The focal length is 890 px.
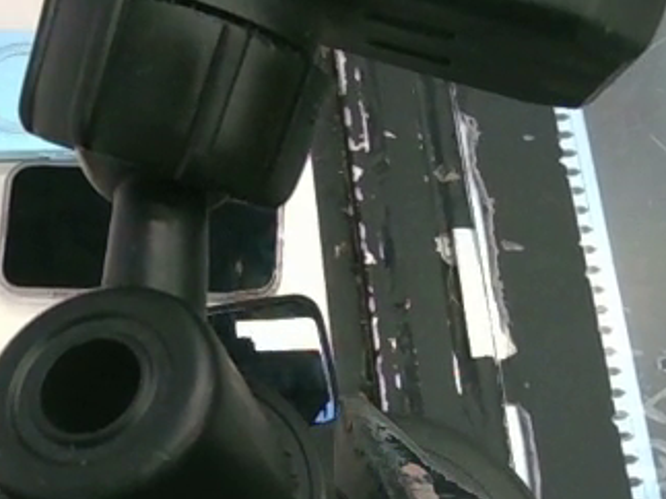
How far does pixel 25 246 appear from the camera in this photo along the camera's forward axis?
18.12 inches

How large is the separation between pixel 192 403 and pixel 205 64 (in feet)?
0.10

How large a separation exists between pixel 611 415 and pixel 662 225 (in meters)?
0.10

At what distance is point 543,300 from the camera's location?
47.2cm

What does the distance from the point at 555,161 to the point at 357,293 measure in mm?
128

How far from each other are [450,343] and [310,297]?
0.07 metres

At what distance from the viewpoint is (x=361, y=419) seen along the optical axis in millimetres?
135

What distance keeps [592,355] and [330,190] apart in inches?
6.25

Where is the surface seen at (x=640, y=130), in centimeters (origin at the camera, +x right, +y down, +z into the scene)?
(16.2, -6.2, 50.6)

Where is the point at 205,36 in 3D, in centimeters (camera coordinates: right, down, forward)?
(-1.1, -1.8, 7.7)

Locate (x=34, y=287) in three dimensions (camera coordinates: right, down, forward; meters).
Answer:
(-0.158, 0.020, 0.454)

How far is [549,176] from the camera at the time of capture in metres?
0.49

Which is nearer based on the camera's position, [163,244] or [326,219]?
[163,244]

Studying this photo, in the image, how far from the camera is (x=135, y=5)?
0.08 metres

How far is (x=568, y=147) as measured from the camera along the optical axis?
0.50 meters

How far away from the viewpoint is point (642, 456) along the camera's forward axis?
1.470 ft

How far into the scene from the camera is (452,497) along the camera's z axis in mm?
102

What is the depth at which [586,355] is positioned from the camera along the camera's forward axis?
46.3 cm

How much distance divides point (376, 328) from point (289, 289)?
0.05m
